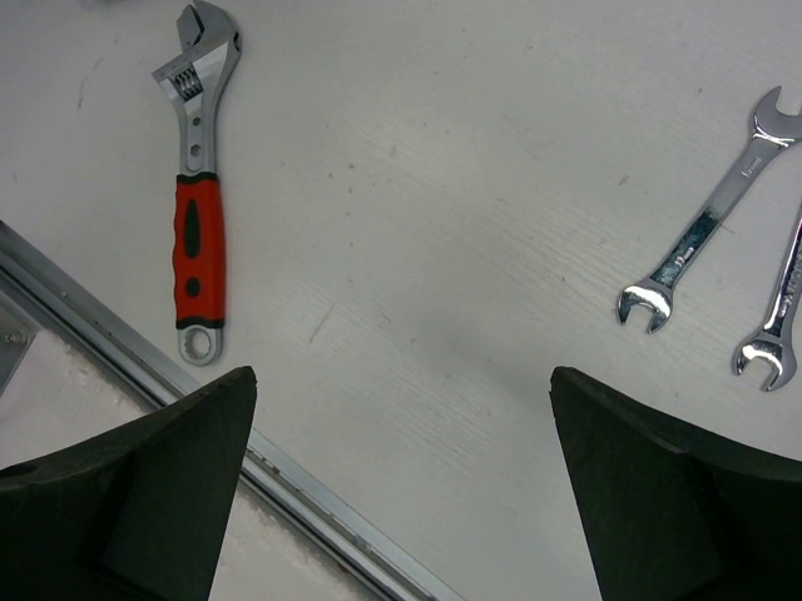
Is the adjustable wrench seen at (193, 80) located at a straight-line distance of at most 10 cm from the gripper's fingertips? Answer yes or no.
no
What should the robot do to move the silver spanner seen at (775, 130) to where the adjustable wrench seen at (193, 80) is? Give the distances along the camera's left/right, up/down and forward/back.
35.3 cm to the left, 6.0 cm up and 7.1 cm forward
